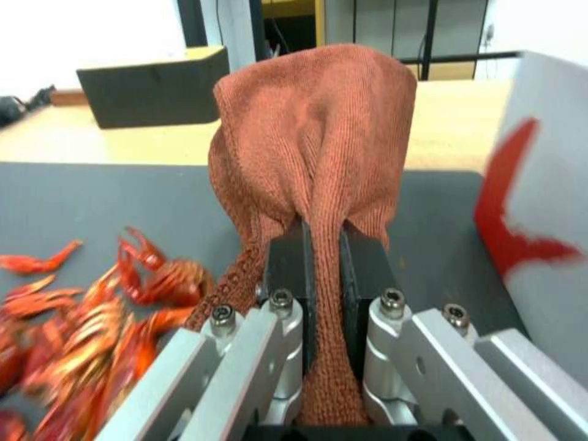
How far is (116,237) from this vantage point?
313 mm

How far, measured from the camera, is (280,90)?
0.520 ft

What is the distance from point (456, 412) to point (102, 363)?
21.2cm

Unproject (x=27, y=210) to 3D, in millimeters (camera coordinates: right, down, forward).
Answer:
(-335, -11, 369)

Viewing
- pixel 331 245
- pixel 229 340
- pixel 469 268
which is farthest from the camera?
pixel 469 268

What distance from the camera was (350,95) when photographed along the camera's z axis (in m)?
0.146

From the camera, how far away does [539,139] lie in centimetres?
17.0

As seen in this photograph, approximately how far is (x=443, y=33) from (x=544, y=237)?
8.363 feet

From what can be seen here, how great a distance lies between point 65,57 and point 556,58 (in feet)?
2.778

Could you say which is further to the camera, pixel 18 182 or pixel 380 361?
pixel 18 182

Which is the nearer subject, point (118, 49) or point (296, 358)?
point (296, 358)

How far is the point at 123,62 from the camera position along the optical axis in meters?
0.478

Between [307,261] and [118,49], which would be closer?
[307,261]

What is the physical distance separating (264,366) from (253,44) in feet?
3.917

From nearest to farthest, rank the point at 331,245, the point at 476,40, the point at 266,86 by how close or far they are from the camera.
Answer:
the point at 331,245 < the point at 266,86 < the point at 476,40

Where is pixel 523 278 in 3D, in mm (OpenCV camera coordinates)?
(145, 27, 189)

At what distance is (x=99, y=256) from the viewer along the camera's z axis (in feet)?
0.964

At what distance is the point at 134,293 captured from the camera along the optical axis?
9.22 inches

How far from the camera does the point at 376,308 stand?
8.8 cm

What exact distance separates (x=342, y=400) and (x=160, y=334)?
0.152m

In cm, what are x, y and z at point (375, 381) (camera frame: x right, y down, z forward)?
(2.4, 3.6, 8.9)

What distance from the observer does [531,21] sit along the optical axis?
2.152 meters

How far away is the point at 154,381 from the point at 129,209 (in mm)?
327
